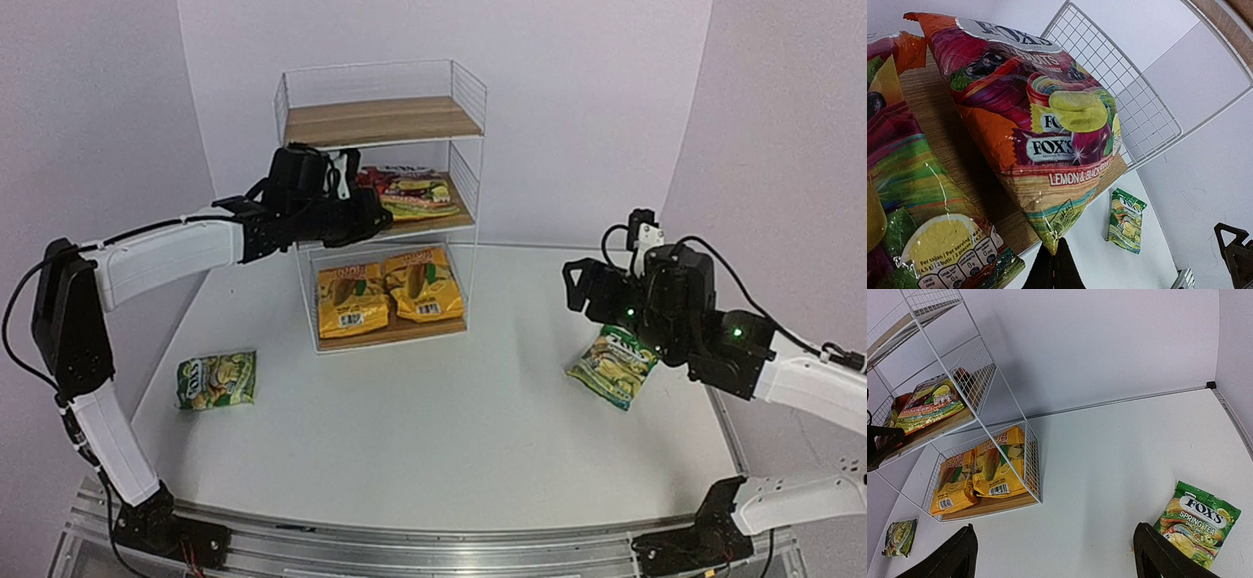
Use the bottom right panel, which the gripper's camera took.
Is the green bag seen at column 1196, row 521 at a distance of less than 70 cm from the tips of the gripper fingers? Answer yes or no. Yes.
